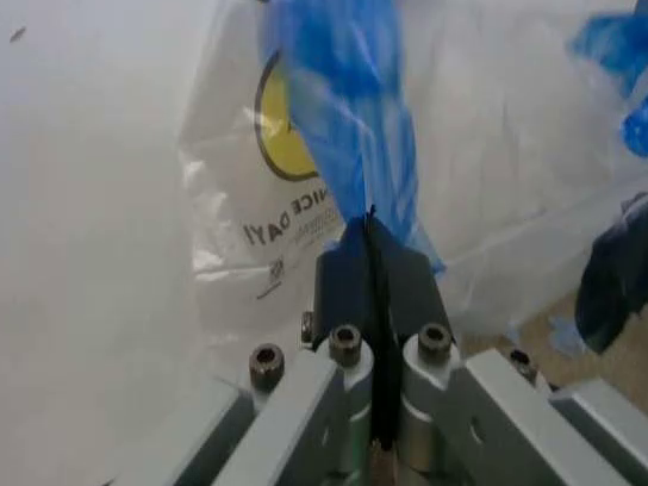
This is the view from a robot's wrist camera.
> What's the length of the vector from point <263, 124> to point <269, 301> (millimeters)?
About 143 millimeters.
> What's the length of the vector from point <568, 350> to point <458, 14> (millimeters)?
About 485 millimeters.
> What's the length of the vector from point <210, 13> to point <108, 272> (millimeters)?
About 209 millimeters.
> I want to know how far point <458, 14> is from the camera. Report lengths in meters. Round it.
About 0.43 meters.
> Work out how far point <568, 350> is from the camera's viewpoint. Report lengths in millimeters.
About 655 millimeters.
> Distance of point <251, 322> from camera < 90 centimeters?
Yes.
